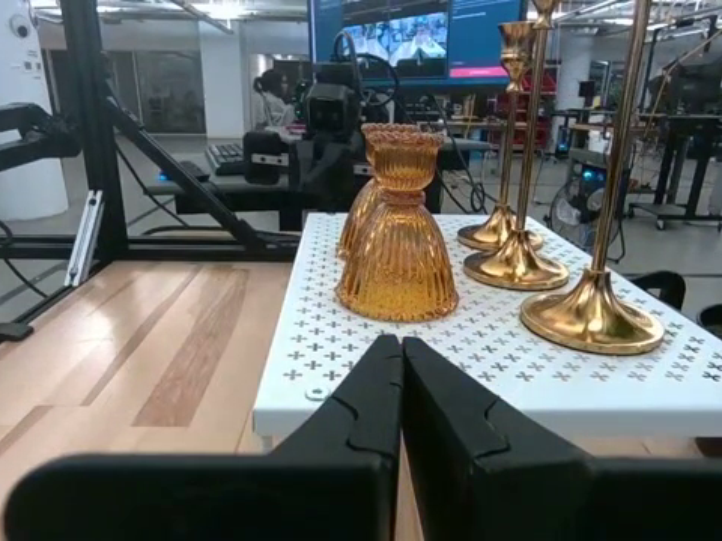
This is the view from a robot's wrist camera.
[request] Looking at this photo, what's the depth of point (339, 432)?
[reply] approximately 62 mm
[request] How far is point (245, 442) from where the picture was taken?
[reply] approximately 361 mm
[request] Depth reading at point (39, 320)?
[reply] approximately 542 mm
